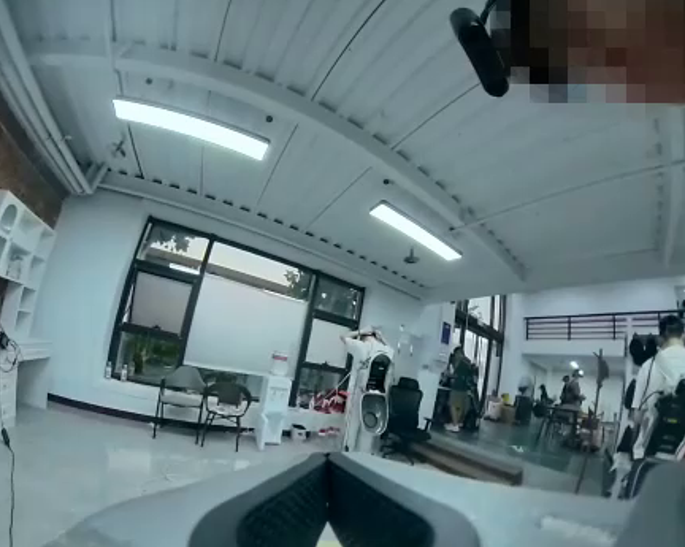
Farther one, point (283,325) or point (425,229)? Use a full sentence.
Comparing point (283,325) with point (425,229), the object at greater depth is point (283,325).

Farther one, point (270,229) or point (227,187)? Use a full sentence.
Comparing point (270,229) with point (227,187), the object at greater depth is point (270,229).

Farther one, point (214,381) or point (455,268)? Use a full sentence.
Comparing point (214,381) with point (455,268), the object at greater depth is point (455,268).

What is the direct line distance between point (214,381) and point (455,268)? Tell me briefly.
Going straight from point (214,381) to point (455,268) covers 12 feet.

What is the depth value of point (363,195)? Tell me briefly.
By my estimate, point (363,195) is 8 feet from the camera.

